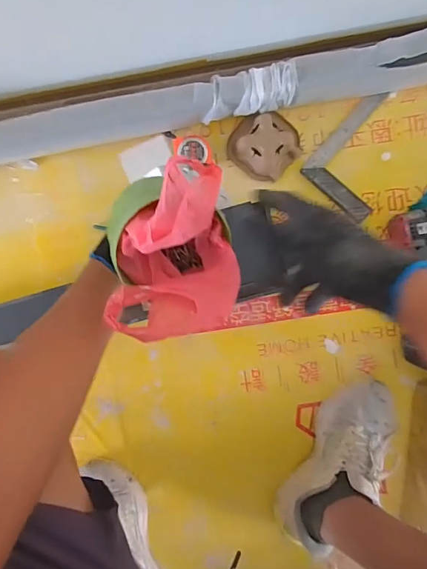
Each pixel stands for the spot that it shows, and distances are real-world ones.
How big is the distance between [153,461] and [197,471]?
3.16 inches

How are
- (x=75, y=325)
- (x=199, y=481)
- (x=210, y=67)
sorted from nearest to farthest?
(x=75, y=325) → (x=210, y=67) → (x=199, y=481)

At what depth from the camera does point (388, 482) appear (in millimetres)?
765

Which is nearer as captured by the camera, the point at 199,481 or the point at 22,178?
the point at 22,178

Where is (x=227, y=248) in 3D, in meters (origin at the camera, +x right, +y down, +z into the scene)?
(0.012, -0.035, 0.409)

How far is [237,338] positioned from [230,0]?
91.5cm

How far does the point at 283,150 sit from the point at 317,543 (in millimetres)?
593

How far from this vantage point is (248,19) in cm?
111.6

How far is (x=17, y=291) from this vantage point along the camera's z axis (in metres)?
0.71

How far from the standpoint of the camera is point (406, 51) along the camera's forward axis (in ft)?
2.08

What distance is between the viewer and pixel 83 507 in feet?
1.39

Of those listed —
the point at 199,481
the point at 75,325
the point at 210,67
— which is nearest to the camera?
the point at 75,325

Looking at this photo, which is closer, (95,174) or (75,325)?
(75,325)

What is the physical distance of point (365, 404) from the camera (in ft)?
2.29

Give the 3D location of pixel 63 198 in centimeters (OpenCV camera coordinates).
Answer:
(-25.6, -14.7, 68.9)

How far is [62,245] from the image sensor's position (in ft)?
2.29

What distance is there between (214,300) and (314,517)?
0.43m

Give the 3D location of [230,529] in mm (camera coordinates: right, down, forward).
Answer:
(27, 433, 763)

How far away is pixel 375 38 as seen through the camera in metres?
0.64

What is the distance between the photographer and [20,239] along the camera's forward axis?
688 mm

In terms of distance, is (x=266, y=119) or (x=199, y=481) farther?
(x=199, y=481)

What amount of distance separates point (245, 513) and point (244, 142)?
2.092ft

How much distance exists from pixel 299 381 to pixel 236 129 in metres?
0.44
